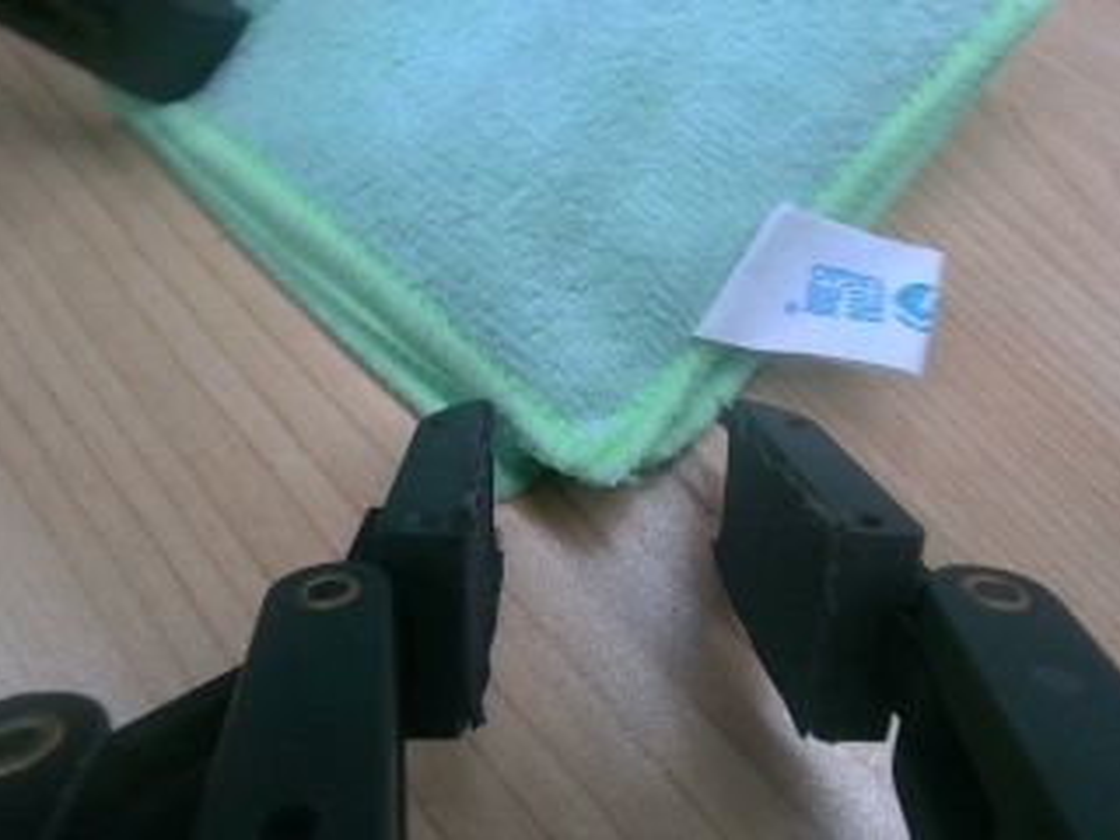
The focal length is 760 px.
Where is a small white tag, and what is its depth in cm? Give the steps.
Location: (827, 295)
Edges: (737, 271), (933, 310)
Size in pixels = sqrt((933 - 737)**2 + (310 - 271)**2) = 200 px
Real size ~ 2.5 cm
Distance = focal length * real size / size in pixels = 760 * 2.5 / 200 = 9.5 cm
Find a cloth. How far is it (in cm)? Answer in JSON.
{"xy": [498, 173], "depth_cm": 12.3}
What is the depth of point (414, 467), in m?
0.08
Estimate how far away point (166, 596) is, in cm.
10.8
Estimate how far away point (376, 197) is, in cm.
12.5
